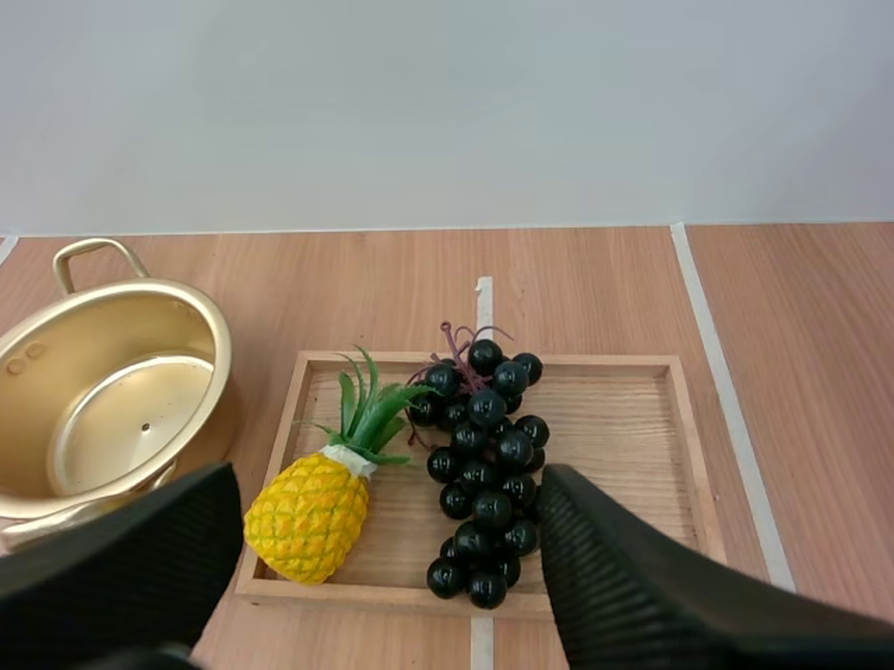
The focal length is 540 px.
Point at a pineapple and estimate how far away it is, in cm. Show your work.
Location: (305, 519)
Endpoints: (275, 569), (390, 384)
Apparent size = √((390 − 275)² + (569 − 384)²) = 218 px
Real size ≈ 11.5 cm
Depth = focal length × real size / apparent size = 540 × 11.5 / 218 = 28.5 cm
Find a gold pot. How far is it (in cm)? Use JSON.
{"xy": [113, 376], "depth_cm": 39.8}
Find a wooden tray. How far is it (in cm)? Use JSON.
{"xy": [616, 412], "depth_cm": 35.4}
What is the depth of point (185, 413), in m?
0.38
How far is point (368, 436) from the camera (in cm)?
30.5
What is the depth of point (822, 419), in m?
0.35
